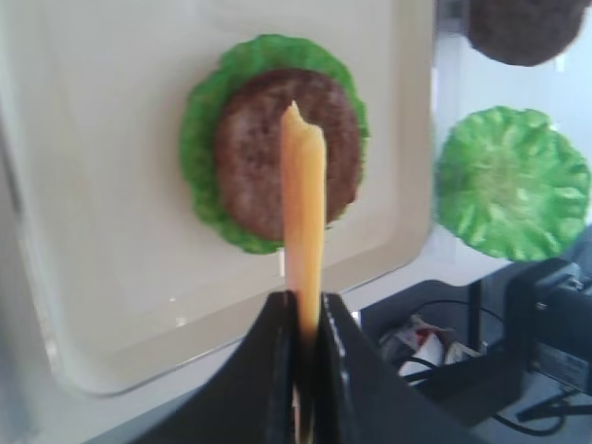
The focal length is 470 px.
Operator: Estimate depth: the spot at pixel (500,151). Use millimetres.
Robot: 346 mm.
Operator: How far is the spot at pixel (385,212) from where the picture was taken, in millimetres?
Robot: 353 mm.
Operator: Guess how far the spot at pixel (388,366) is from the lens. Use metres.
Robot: 0.084 m.
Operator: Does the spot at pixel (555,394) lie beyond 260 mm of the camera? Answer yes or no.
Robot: Yes.
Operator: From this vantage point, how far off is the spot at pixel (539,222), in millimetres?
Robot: 339 mm.
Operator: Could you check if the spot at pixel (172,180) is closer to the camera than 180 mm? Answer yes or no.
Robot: No.
